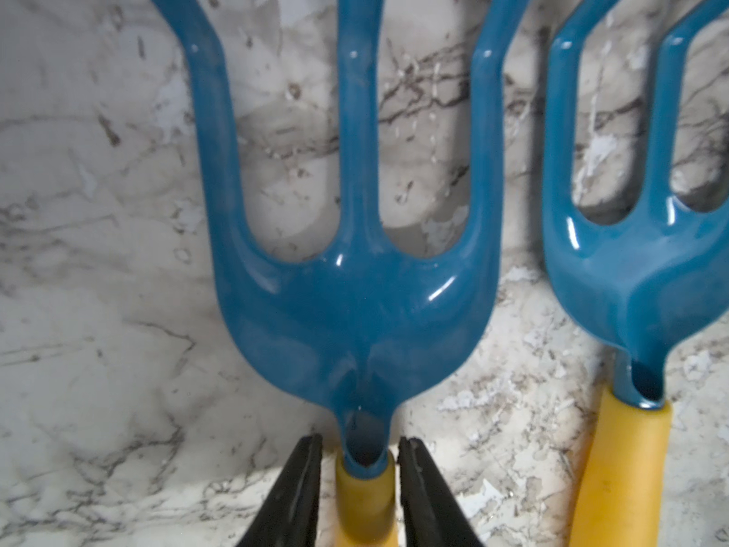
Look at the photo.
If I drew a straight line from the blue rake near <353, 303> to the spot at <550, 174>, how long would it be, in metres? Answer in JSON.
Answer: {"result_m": 0.061}
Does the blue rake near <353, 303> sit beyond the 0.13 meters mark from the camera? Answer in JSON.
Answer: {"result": false}
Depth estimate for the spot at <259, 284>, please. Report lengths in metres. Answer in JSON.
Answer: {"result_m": 0.074}
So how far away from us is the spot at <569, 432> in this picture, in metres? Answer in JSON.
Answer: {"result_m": 0.115}
